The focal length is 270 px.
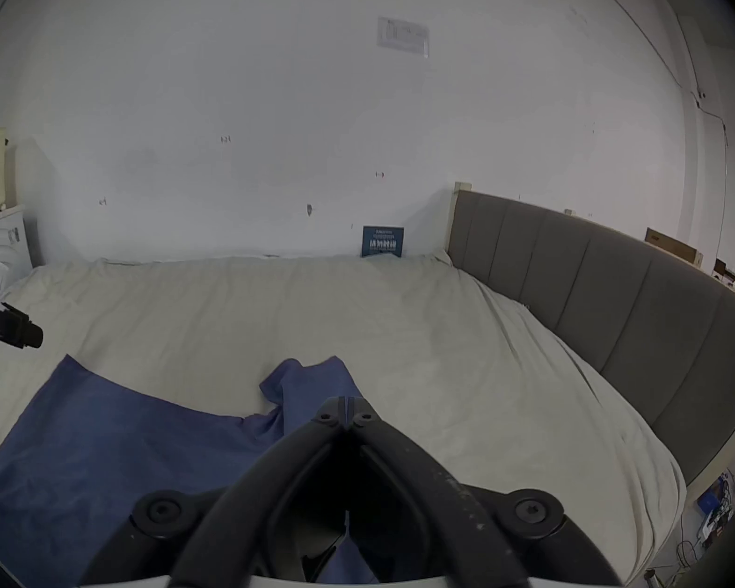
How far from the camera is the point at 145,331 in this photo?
43.8 cm

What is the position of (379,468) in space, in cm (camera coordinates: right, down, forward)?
(0.4, 5.0, 6.6)

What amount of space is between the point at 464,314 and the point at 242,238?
2.847ft

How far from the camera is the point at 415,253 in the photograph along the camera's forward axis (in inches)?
46.33

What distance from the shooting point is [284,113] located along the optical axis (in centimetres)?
81.4

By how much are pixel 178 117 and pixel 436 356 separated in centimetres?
120.0

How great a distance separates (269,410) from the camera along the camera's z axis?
0.347m

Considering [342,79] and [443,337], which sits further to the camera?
[342,79]

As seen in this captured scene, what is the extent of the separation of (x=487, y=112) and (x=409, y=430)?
1.285 m

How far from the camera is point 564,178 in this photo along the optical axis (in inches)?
46.07

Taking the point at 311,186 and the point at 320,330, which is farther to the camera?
the point at 311,186

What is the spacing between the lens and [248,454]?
0.275 metres

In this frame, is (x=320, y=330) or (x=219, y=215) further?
(x=219, y=215)

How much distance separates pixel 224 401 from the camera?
1.120 feet

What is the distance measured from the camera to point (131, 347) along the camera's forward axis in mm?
386

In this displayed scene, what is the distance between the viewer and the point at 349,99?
0.840 m

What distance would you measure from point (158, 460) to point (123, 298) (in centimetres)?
56.8

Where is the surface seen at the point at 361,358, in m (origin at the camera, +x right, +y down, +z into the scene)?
(-0.010, 0.117, 0.474)

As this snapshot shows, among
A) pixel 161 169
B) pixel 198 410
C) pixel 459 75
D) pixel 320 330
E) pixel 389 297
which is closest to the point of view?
pixel 198 410

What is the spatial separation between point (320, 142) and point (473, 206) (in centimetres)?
62.1

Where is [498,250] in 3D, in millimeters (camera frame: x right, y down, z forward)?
(405, -130, 749)

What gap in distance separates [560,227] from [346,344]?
560mm

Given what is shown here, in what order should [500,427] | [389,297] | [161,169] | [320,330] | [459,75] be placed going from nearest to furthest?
1. [500,427]
2. [320,330]
3. [389,297]
4. [161,169]
5. [459,75]
